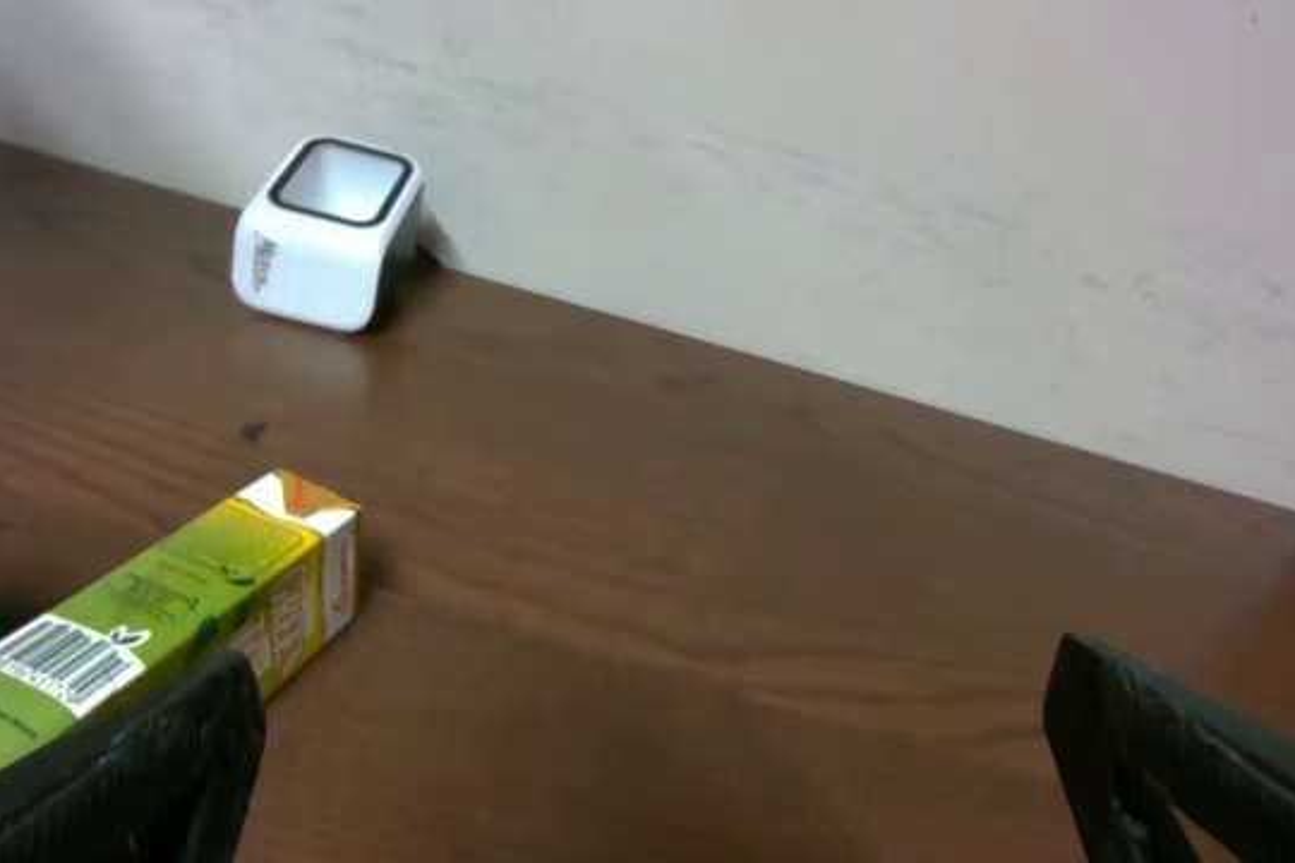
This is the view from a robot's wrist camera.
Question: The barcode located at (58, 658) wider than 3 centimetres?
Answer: no

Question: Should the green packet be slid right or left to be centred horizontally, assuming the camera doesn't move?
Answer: right

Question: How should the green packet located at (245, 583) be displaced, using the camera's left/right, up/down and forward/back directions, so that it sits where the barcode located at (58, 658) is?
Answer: left: 2.9 centimetres, down: 1.1 centimetres and back: 3.7 centimetres

